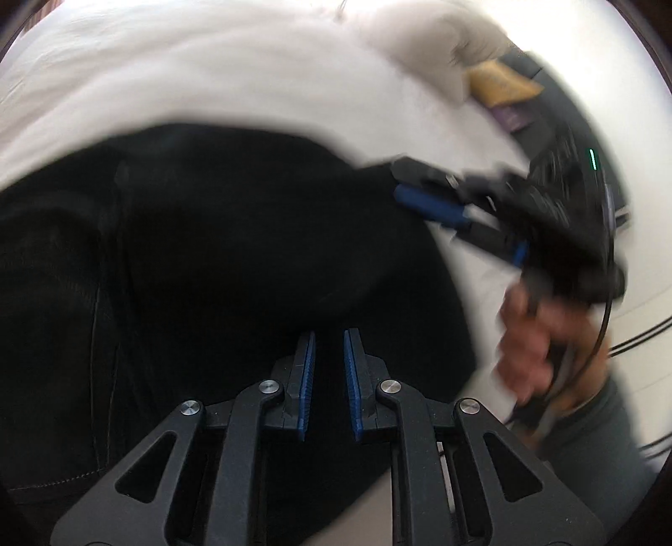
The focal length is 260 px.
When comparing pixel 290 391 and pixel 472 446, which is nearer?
pixel 472 446

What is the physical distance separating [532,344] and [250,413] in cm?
17.2

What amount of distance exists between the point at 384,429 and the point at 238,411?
0.042 metres

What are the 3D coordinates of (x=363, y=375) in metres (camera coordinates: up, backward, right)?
(-0.036, -0.083, 0.011)

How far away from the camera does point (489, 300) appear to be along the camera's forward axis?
35.2 cm

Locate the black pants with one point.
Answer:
(235, 235)

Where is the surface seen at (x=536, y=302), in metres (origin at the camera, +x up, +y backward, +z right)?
(-0.021, -0.132, 0.138)

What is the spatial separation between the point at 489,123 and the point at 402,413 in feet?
4.408

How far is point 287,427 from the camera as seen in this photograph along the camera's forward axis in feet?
0.205

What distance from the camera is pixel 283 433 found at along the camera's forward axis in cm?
6.2

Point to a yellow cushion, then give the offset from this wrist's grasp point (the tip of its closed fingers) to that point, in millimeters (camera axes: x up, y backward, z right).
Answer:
(500, 84), offset (919, -655, 810)

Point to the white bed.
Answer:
[219, 72]

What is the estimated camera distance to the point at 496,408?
0.272 metres

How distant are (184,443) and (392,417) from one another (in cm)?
5.9

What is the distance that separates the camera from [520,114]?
859 millimetres

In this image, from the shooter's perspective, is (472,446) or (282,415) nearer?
(472,446)

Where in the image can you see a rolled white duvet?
(437, 46)

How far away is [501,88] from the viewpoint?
0.791 m

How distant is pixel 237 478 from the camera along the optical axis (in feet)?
0.131

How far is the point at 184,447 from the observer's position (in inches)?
1.81
